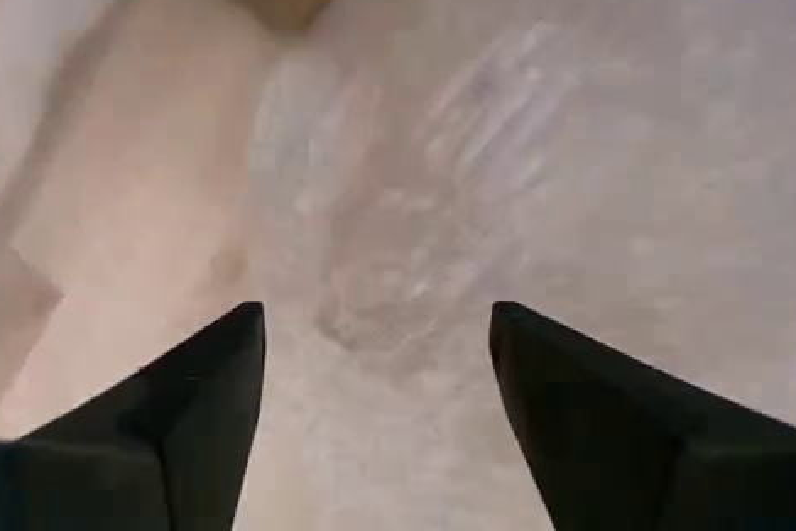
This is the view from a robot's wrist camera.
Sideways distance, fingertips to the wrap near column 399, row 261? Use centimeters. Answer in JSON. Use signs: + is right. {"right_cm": 1.1}
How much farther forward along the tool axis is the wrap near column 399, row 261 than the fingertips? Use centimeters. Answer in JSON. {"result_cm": 6.6}
